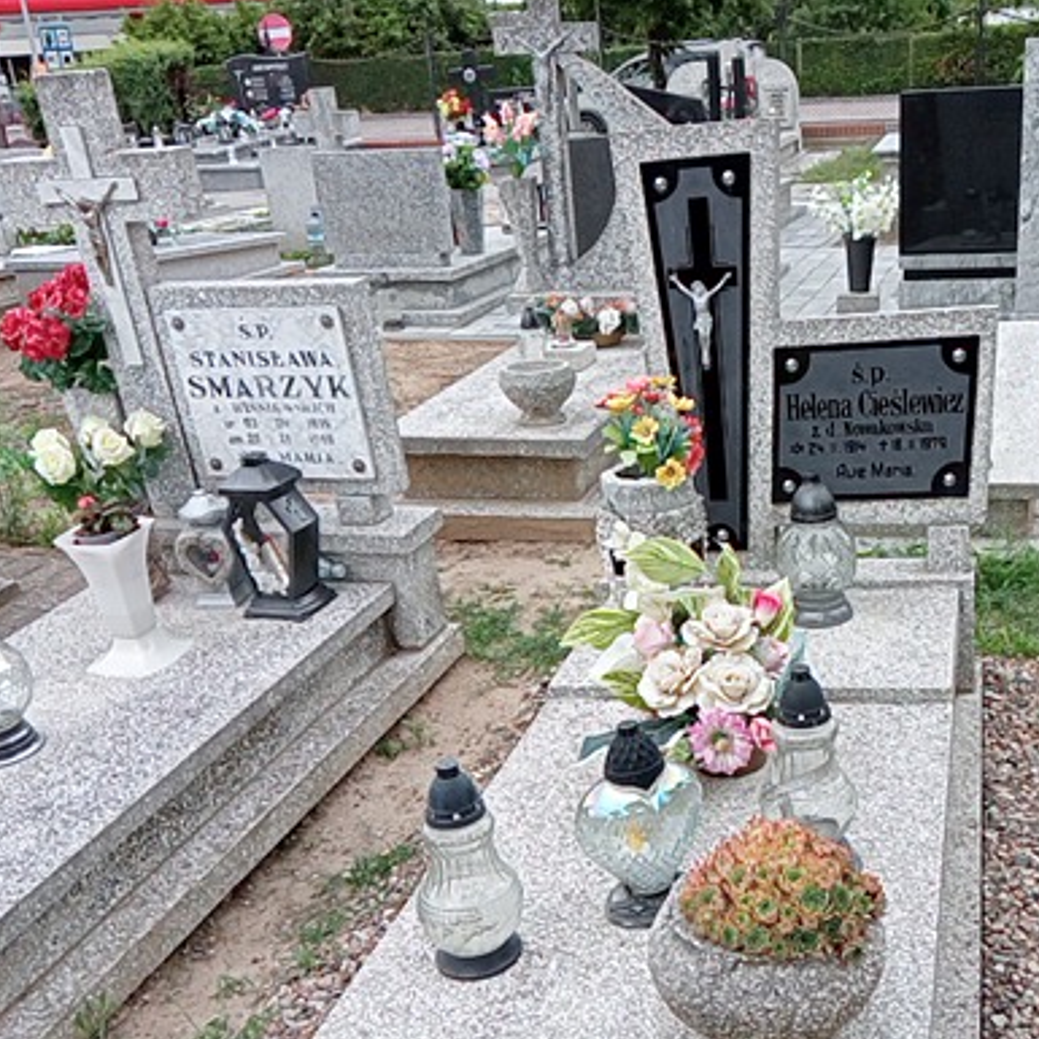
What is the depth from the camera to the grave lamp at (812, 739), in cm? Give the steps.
Edge pixels: (806, 662), (779, 818)
Real size across the view ≈ 23.2 cm
Size in the image = √((806 − 779)² + (818 − 662)²) = 158 px
Focal length ≈ 1400 px
Depth = focal length × real size ÷ size in the image = 1400 × 23.2 ÷ 158 = 205.6 cm
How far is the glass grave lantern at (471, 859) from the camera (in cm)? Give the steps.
Edge pixels: (458, 762), (457, 980)
Real size across the view ≈ 29.2 cm
Size in the image = √((458 − 457)² + (980 − 762)²) = 218 px
Depth = focal length × real size ÷ size in the image = 1400 × 29.2 ÷ 218 = 187.5 cm
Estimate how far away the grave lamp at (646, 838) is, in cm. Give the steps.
Edge pixels: (683, 766), (610, 922)
Real size across the view ≈ 24.0 cm
Size in the image = √((683 − 610)² + (922 − 766)²) = 172 px
Depth = focal length × real size ÷ size in the image = 1400 × 24.0 ÷ 172 = 195.3 cm
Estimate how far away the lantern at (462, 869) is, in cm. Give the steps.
Edge pixels: (459, 762), (459, 980)
Real size across the view ≈ 29.2 cm
Size in the image = 980 − 762 = 218 px
Depth = focal length × real size ÷ size in the image = 1400 × 29.2 ÷ 218 = 187.5 cm
